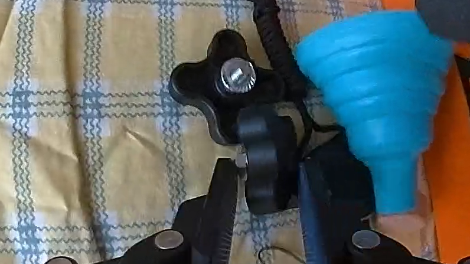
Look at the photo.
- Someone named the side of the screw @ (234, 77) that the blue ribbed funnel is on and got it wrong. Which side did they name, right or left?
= left
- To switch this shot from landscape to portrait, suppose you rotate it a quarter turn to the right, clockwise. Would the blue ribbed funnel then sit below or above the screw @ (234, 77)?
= below
